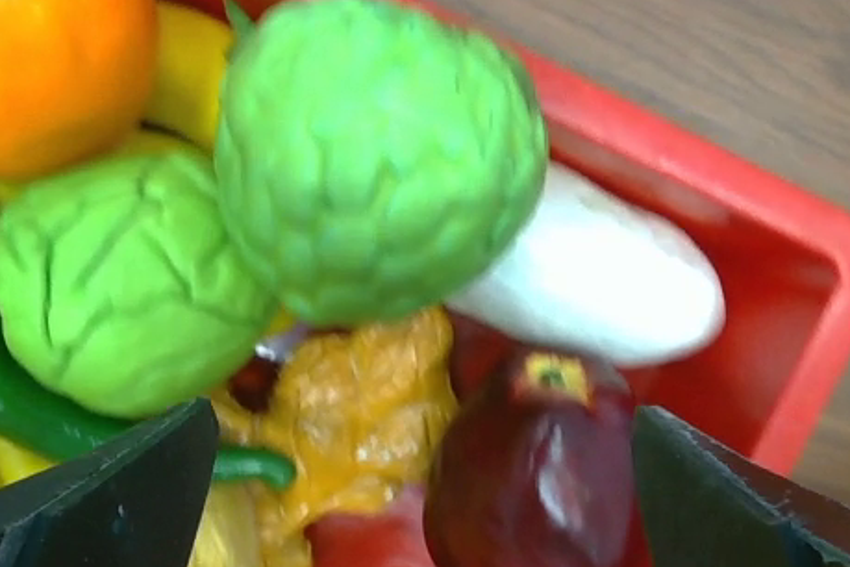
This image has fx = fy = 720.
Would the left-right distance between the bumpy green fruit near (380, 158) and the dark red fruit near (528, 514) start shrinking if the bumpy green fruit near (380, 158) rolled toward the left of the picture?
no
If this image were shown on a transparent display and viewed from its back, is the dark red fruit near (528, 514) to the left or right of the bumpy green fruit near (380, 158)?
left
In the OpenGL convention, where the camera looks down the negative z axis, which object has a z value nearer to zero, the bumpy green fruit near (380, 158) or the dark red fruit near (528, 514)?
the bumpy green fruit
To grab the orange near (6, 6), should the operator jog the gripper to the right or left, as seen in the camera image?
left
Which half of a non-mirrored copy of this photo contains the orange near (6, 6), left or right?
left
